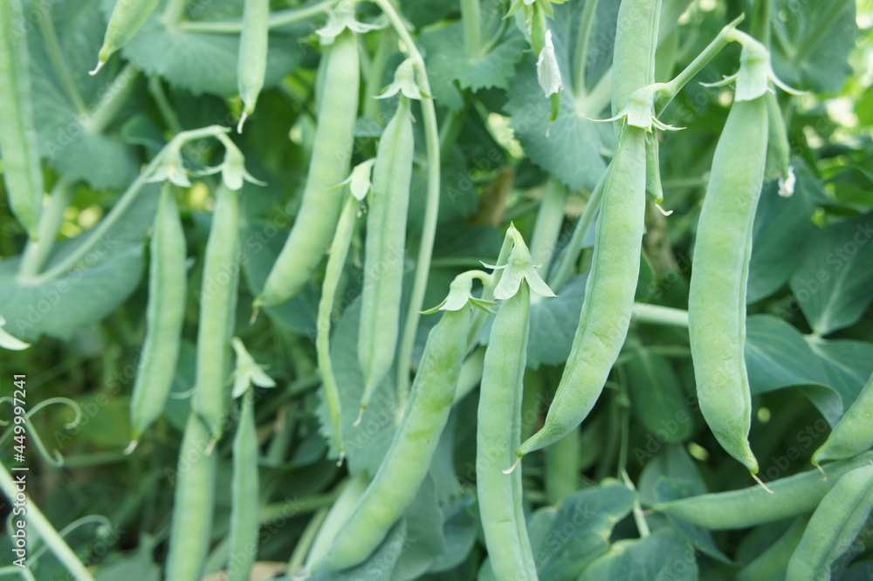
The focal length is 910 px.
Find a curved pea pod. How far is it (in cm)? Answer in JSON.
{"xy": [727, 278], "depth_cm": 17.2}
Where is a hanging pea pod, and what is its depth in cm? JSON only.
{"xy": [161, 317], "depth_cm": 23.7}
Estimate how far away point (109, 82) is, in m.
0.278
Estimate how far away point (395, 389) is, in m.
0.238
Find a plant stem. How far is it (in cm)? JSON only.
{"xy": [46, 229], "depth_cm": 27.3}
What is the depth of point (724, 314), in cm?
17.2
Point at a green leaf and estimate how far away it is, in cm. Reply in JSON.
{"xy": [646, 559], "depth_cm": 21.7}
